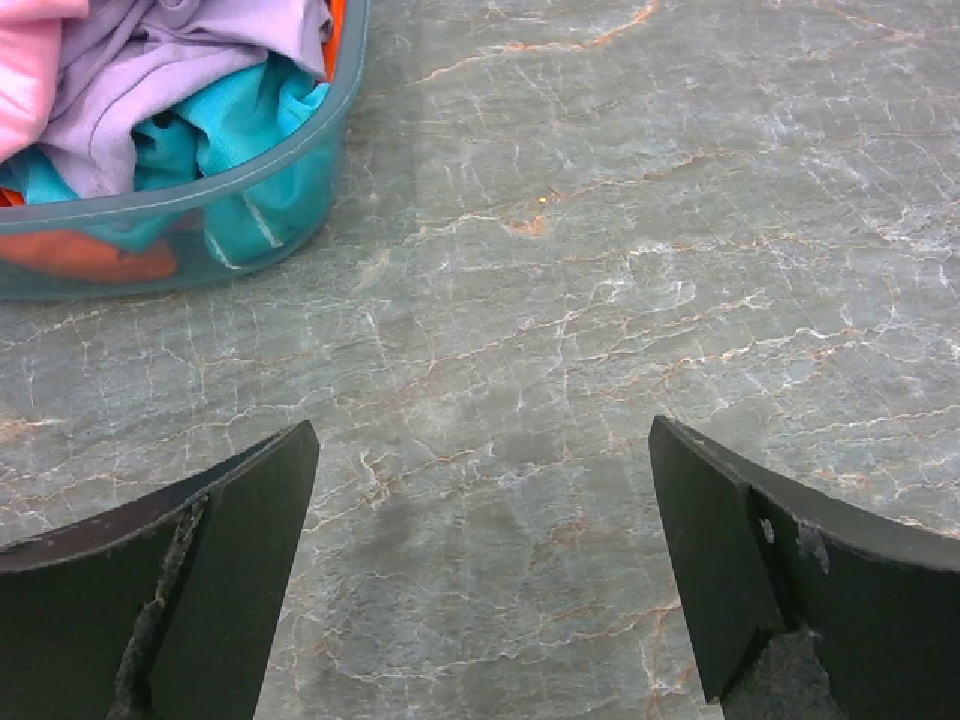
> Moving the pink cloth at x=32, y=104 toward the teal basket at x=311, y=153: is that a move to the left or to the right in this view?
right
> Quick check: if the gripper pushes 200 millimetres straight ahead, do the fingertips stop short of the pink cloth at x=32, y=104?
Nope.
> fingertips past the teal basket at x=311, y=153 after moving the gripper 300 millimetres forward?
Yep.
